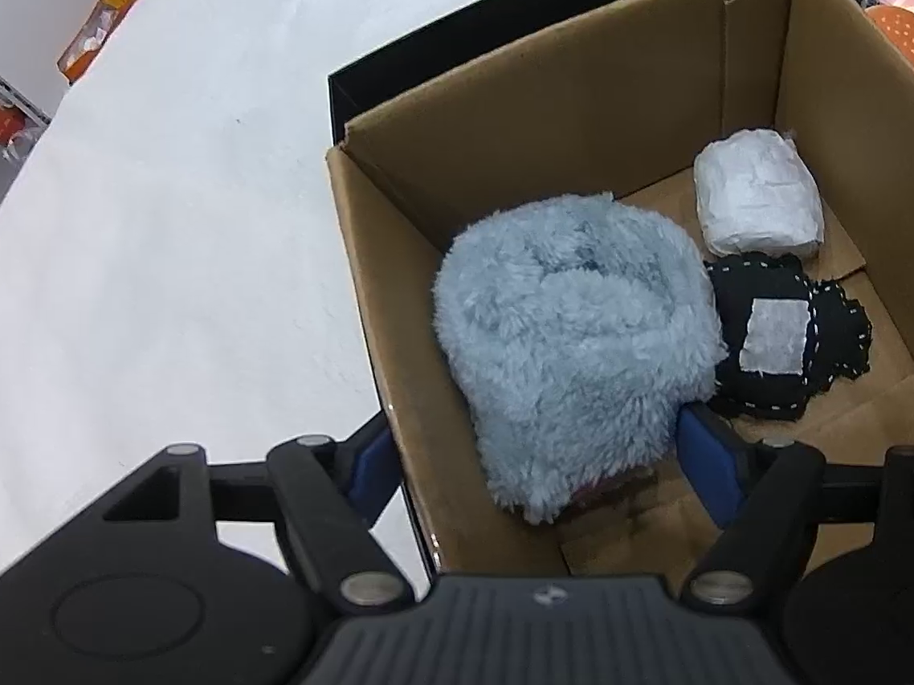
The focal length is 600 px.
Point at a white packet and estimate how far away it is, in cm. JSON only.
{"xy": [756, 205], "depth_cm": 18.9}
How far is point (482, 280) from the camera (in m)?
0.155
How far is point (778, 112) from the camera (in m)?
0.211
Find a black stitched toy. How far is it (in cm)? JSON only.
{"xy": [789, 338], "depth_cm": 18.1}
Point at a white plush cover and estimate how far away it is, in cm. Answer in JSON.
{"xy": [194, 137], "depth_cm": 34.4}
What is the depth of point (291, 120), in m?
0.321
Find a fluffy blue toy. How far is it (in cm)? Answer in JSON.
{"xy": [572, 330], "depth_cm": 14.7}
